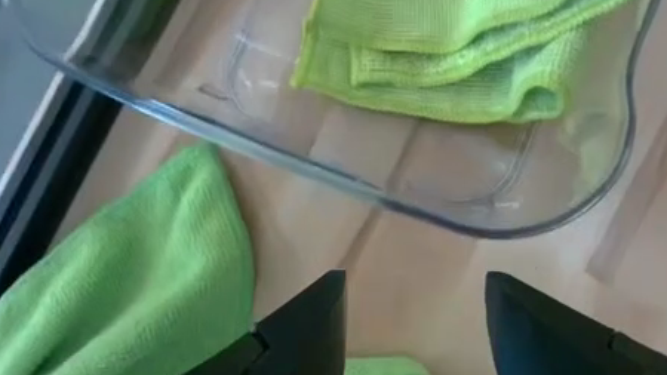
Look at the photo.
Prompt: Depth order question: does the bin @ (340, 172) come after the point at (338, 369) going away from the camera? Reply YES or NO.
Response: YES.

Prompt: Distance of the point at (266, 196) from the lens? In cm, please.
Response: 22.9 cm.

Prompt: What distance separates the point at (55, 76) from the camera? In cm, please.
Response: 24.7 cm.

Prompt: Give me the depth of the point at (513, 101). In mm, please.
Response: 187 mm.

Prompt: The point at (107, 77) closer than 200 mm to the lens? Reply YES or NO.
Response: NO.

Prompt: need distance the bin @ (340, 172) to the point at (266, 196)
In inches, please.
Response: 1.5 in.

